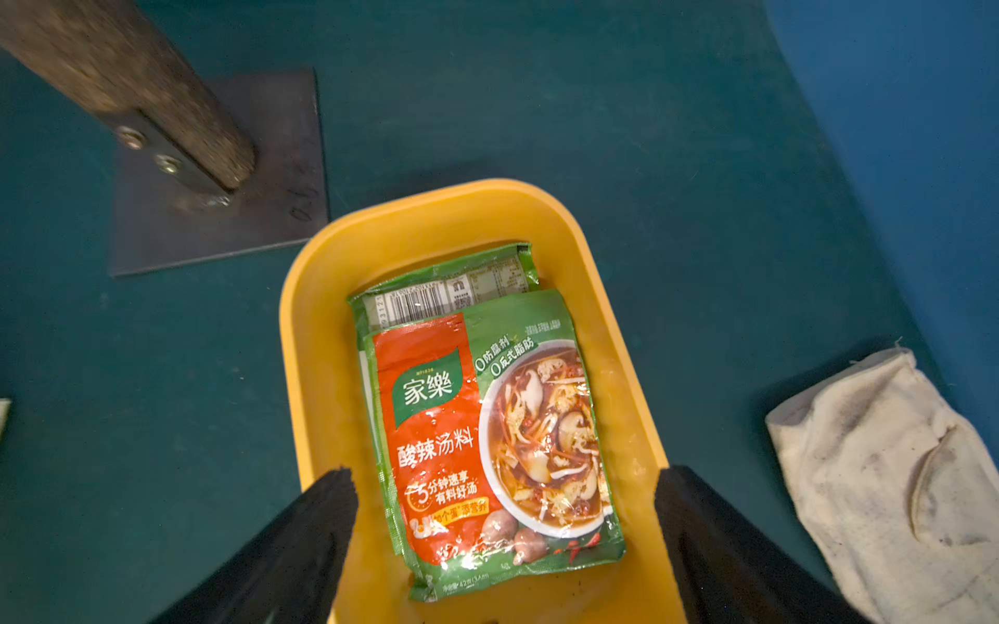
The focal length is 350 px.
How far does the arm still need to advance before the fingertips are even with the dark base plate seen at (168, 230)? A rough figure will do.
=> about 7 inches
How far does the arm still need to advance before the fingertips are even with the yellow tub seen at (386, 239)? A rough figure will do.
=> about 5 inches
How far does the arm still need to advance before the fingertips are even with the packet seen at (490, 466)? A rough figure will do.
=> about 3 inches
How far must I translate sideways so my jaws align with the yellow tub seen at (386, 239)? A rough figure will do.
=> 3 inches left
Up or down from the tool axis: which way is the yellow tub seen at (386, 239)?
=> up
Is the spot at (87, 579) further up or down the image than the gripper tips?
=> down
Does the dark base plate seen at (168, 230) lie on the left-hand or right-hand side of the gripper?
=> left
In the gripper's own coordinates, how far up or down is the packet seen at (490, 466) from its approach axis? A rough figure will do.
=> 3 inches down
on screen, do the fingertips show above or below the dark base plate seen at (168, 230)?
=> below
